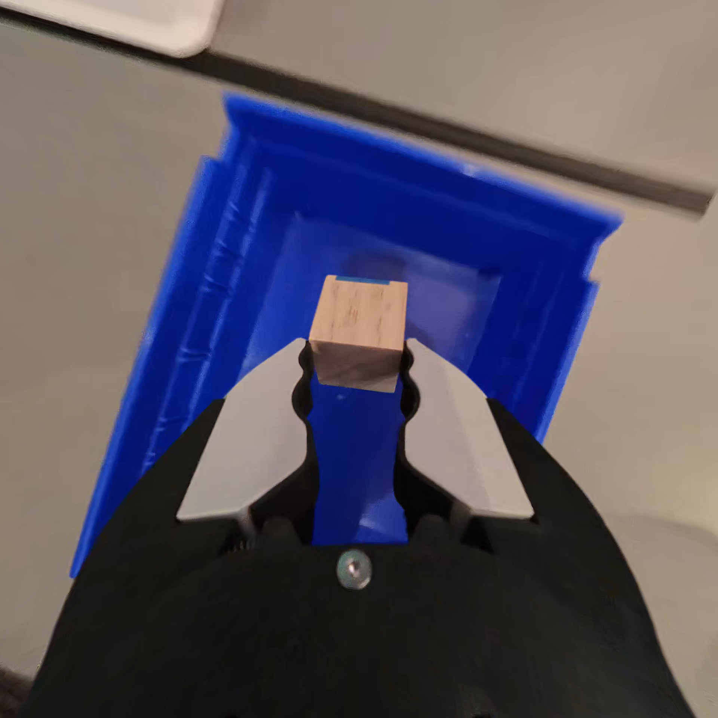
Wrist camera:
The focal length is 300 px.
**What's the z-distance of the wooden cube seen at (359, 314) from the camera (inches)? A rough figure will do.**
5 inches

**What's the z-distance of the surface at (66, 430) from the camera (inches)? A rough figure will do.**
11 inches

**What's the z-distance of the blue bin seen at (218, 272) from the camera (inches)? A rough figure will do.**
8 inches

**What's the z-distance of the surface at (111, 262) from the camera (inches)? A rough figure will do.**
11 inches

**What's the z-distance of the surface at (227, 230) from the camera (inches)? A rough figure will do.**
7 inches

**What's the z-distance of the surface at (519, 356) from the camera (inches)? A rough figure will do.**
7 inches

